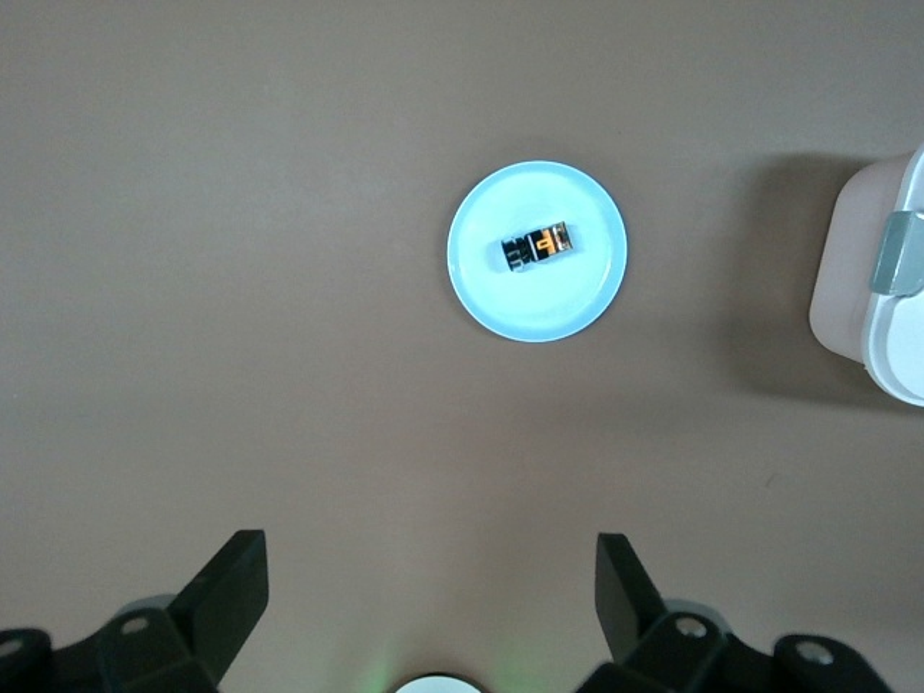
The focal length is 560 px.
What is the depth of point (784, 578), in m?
0.656
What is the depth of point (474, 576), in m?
0.669
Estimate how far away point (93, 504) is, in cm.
66.8
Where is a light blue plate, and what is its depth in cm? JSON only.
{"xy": [546, 302], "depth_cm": 59.8}
